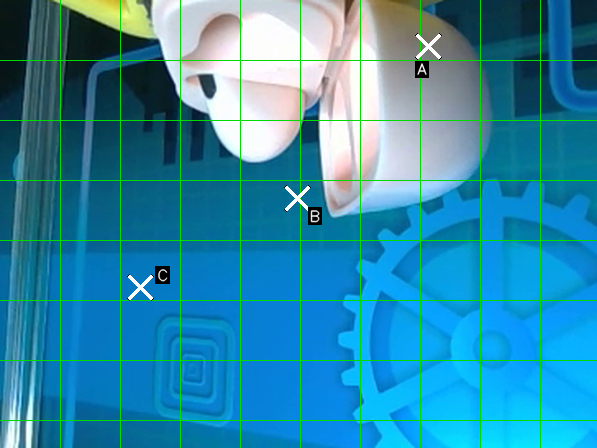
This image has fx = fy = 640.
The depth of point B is 0.669 m.
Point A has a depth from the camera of 0.064 m.
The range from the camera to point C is 0.773 m.
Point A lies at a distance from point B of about 0.605 m.
